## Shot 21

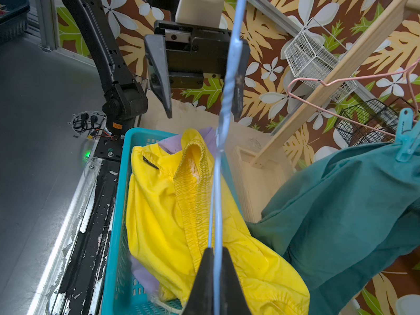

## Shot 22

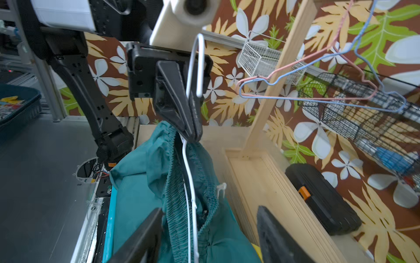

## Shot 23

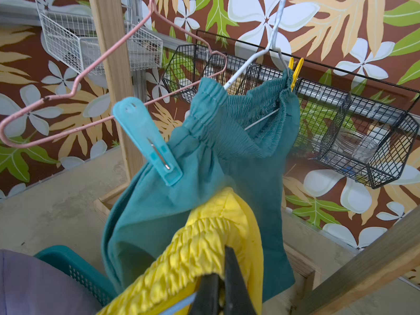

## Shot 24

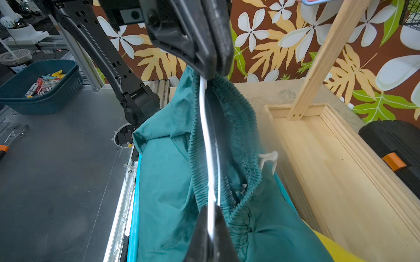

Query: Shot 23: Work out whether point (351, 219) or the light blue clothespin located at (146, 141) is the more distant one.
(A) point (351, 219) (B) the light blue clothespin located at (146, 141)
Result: (A) point (351, 219)
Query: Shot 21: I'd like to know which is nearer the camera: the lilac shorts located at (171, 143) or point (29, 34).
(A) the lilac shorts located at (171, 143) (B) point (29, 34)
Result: (A) the lilac shorts located at (171, 143)
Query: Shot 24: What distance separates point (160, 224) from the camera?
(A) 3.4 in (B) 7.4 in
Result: (B) 7.4 in
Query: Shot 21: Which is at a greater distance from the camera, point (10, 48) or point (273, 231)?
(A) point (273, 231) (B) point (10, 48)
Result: (B) point (10, 48)
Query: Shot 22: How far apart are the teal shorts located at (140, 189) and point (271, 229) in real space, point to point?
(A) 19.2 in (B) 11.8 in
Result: (B) 11.8 in
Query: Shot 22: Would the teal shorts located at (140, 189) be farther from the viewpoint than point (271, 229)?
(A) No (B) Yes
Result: (B) Yes
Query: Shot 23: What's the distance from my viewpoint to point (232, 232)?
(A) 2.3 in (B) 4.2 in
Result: (B) 4.2 in
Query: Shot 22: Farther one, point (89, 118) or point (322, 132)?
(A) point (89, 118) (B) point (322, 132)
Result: (B) point (322, 132)
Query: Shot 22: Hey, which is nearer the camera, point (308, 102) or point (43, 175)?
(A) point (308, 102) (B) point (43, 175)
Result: (B) point (43, 175)
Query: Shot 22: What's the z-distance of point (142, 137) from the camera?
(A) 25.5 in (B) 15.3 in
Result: (A) 25.5 in
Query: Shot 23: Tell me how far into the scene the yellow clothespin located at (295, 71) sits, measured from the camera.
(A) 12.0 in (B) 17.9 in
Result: (A) 12.0 in
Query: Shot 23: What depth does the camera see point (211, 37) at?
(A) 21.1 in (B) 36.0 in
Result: (A) 21.1 in
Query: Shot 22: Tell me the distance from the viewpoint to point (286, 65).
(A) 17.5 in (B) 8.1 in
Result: (A) 17.5 in
